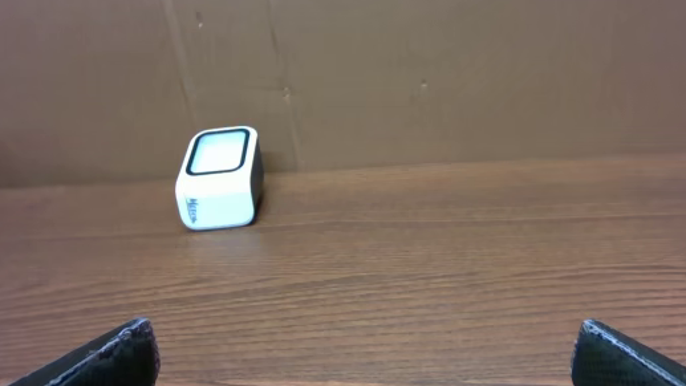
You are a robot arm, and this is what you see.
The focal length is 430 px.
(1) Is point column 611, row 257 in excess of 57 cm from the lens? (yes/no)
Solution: No
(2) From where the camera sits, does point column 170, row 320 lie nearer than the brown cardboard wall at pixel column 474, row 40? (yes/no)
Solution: Yes
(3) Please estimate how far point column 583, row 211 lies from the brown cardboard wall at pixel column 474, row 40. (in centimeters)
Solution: Best guess: 24.7 cm.
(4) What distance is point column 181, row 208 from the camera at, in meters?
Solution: Maybe 0.511 m.
